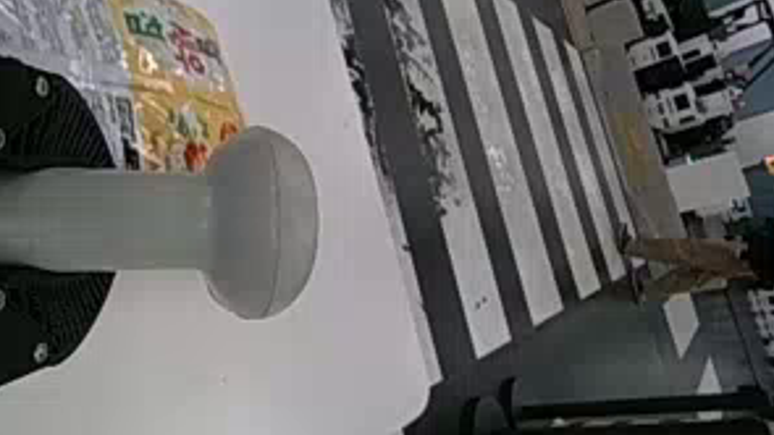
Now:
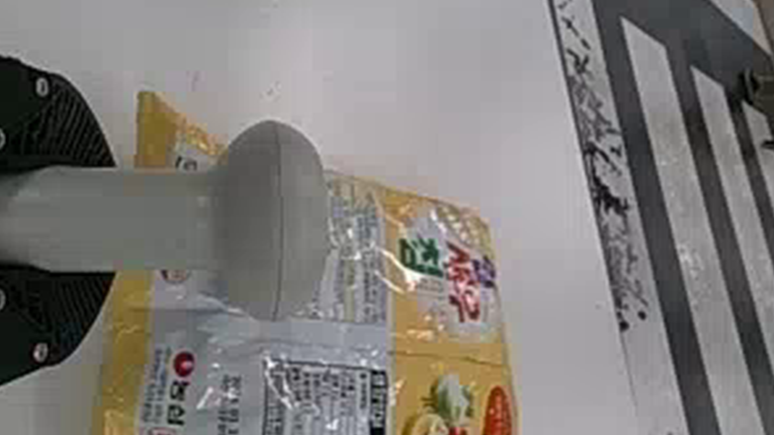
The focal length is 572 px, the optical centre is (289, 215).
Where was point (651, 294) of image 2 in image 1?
[464, 185]
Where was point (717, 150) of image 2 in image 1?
[513, 59]
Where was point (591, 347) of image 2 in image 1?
[341, 153]
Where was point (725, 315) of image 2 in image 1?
[525, 199]
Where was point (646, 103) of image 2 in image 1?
[451, 17]
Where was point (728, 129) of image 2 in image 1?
[522, 41]
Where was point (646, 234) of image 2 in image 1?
[458, 135]
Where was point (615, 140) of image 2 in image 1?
[425, 51]
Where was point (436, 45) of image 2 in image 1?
out of view
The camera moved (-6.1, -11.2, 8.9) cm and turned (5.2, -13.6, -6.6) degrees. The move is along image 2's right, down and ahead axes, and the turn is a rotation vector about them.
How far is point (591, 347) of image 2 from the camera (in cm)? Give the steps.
Same point in image 1: (341, 153)
Lens distortion: small
Without the rotation = (341, 153) rotated by (-5.2, 13.6, 6.6) degrees = (487, 218)
Shift in y = 218 - 347 = -129 px
Pixels from centre = 218 - 215 = 3 px
Depth = (focal length * move down - pixels from centre * move ahead) / shift = (572 * (-11.2) - 3 * 8.9) / (-129) = (-6406.4 - 26.7) / (-129) = -6433.1 / (-129) = 49.9 cm
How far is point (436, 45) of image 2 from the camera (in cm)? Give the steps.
Same point in image 1: out of view, so can't triangulate
Depth ~ 47.1 cm
